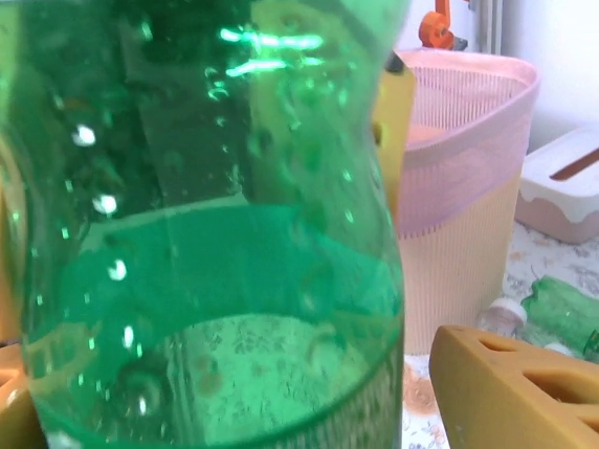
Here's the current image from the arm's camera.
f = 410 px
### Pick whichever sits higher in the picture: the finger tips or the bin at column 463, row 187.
The bin at column 463, row 187 is higher in the picture.

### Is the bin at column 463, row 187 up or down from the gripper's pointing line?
In the gripper's own frame, pointing straight at the bin at column 463, row 187 requires the gripper to move down.

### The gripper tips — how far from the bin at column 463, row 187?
The bin at column 463, row 187 is located 0.325 metres from the end effector's fingertips.

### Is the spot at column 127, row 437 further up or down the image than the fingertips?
The spot at column 127, row 437 is further down in the image.

